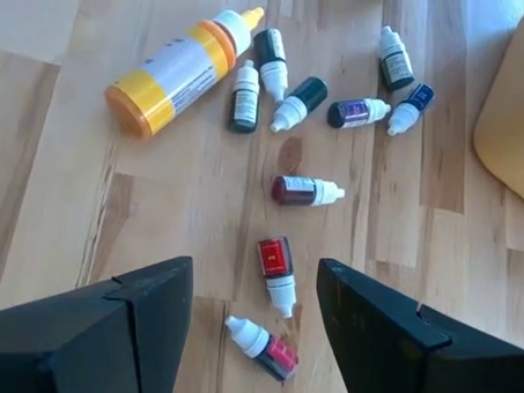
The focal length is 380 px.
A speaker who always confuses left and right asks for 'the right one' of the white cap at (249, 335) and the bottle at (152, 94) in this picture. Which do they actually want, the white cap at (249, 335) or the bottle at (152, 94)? the bottle
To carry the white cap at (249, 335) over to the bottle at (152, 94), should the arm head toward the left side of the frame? yes
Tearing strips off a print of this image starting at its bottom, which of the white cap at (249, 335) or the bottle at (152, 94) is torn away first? the white cap
